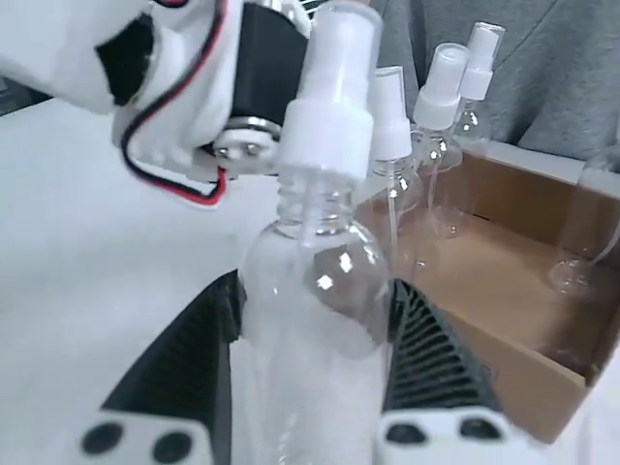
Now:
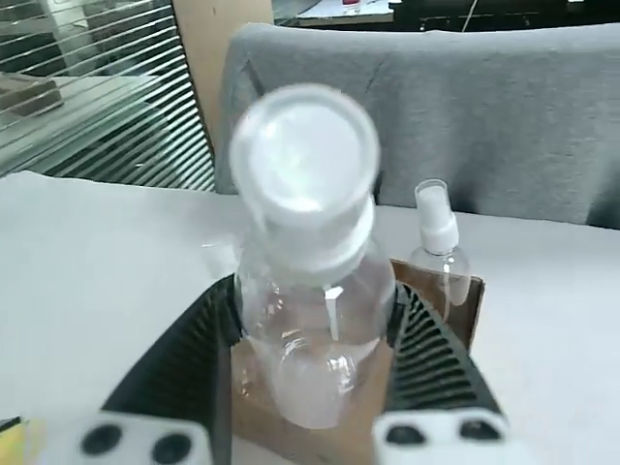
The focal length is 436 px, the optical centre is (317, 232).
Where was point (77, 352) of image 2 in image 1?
[192, 222]
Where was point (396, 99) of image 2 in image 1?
[586, 17]
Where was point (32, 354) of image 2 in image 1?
[150, 215]
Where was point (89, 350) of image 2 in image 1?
[203, 223]
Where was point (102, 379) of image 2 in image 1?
[211, 248]
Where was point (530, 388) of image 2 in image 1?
out of view
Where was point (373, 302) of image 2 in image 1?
moved
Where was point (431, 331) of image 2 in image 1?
on the gripper
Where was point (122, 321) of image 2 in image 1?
[236, 206]
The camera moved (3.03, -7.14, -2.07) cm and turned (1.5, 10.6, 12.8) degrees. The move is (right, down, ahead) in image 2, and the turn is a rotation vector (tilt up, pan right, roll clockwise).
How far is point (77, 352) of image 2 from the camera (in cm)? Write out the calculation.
In image 1: (192, 222)
Lens distortion: small
Without the rotation = (192, 222) rotated by (-1.5, -10.6, -12.8) degrees = (102, 273)
Disparity in y = 273 − 352 = -79 px
Pixels from centre = 273 − 232 = 41 px
Depth = (focal length × move down − pixels from centre × move ahead) / disparity = (436 × (-7.14) − 41 × (-2.07)) / (-79) = (-3113.04 − (-84.87)) / (-79) = -3028.17 / (-79) = 38.3 cm
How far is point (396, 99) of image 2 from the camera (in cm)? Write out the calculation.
In image 1: (586, 17)
Lens distortion: small
Without the rotation = (586, 17) rotated by (-1.5, -10.6, -12.8) degrees = (437, 6)
Disparity in y = 6 − 99 = -93 px
Pixels from centre = 6 − 232 = -226 px
Depth = (focal length × move down − pixels from centre × move ahead) / disparity = (436 × (-7.14) − (-226) × (-2.07)) / (-93) = (-3113.04 − 467.82) / (-93) = -3580.86 / (-93) = 38.5 cm
